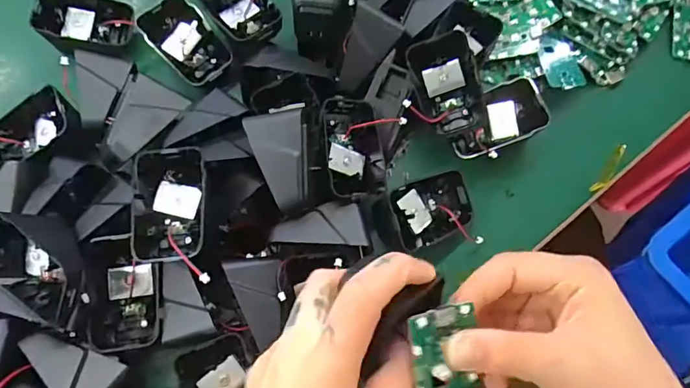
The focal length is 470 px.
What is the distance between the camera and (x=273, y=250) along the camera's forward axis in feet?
1.066

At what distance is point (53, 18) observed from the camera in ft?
1.219

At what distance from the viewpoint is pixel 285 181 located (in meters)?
0.297

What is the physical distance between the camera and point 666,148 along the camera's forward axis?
94.7cm

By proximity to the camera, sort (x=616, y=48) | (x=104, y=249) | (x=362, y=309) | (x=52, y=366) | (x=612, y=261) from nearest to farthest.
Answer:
1. (x=362, y=309)
2. (x=52, y=366)
3. (x=104, y=249)
4. (x=616, y=48)
5. (x=612, y=261)

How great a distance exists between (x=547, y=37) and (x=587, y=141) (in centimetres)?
9.7

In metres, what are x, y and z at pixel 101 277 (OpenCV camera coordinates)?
(-0.157, 0.054, 0.303)

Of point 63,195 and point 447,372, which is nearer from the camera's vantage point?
point 447,372

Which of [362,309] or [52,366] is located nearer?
[362,309]

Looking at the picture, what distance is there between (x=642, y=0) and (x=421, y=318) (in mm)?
360

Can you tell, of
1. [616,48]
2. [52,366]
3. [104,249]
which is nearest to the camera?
[52,366]

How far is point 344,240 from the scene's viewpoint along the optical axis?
0.298m

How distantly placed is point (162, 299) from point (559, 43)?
0.360 m

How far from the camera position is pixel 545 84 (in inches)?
14.82

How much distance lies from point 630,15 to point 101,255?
17.50 inches

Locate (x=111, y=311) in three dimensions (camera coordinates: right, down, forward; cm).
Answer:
(-15.0, 7.5, 30.1)

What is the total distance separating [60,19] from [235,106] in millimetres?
175

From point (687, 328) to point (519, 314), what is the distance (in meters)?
0.349

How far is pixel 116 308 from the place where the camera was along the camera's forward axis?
0.304 m

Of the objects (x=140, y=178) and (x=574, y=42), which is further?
(x=574, y=42)

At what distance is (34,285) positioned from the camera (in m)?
0.285

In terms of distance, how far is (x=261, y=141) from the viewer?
297 millimetres

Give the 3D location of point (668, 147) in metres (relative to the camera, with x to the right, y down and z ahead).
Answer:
(0.647, -0.093, 0.942)
